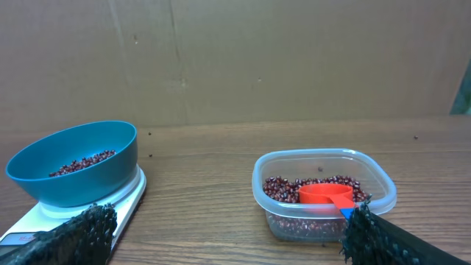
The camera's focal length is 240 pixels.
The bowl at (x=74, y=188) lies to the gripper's left.
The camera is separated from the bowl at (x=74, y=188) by 0.294m.
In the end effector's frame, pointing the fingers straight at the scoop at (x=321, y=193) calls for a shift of 0.107m to the right and 0.120m down.
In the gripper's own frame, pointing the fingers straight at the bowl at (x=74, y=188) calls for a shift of 0.199m to the left and 0.116m down.
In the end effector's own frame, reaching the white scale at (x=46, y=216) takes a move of 0.262m to the left, 0.175m down and 0.177m forward.
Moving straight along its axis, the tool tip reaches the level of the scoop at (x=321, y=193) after 0.163m.
